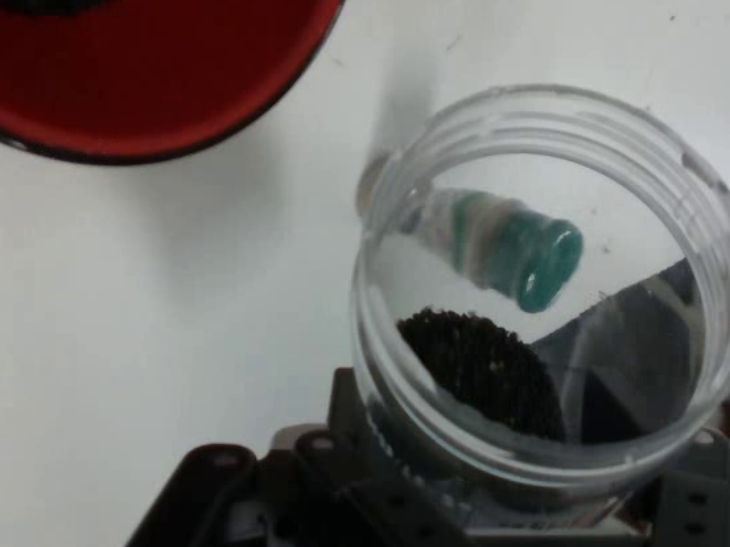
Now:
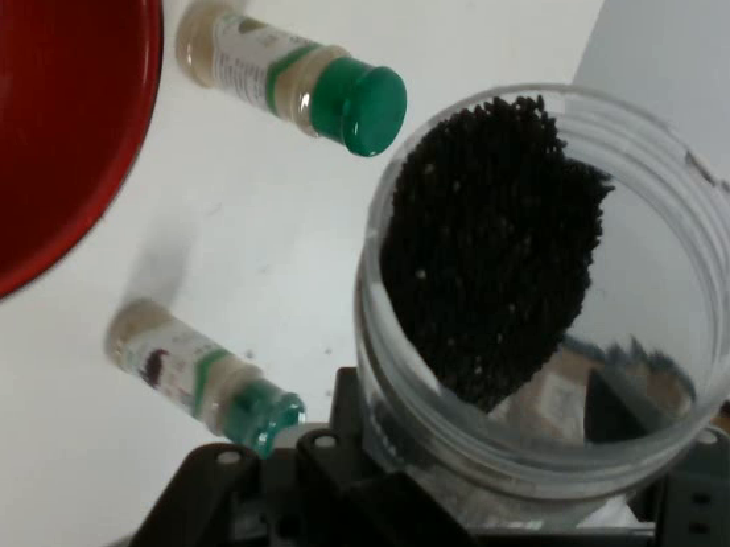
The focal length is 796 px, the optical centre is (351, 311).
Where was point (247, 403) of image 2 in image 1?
[513, 238]
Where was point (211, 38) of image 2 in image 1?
out of view
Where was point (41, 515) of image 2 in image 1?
[318, 384]
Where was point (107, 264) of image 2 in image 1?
[348, 112]
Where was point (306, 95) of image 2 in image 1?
out of view
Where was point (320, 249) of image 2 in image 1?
[578, 82]
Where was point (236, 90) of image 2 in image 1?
out of view
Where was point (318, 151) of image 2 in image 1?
out of view
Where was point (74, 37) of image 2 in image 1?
out of view
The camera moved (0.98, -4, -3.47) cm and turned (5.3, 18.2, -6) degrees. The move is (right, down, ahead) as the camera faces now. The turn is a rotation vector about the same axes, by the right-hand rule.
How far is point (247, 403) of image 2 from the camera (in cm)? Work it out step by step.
In image 1: (513, 238)
Lens distortion: small
With the camera's turn undone = (513, 238) rotated by (-5.3, -18.2, 6) degrees = (260, 317)
Parallax in y = 317 − 403 = -86 px
Pixels from centre = 317 − 311 = 6 px
Depth = (focal length × move down − pixels from centre × move ahead) / parallax = (796 × (-4) − 6 × (-3.47)) / (-86) = (-3184 − (-20.82)) / (-86) = -3163.18 / (-86) = 36.8 cm
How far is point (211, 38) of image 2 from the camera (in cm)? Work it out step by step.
In image 1: out of view, so can't triangulate
Depth ≈ 35.0 cm
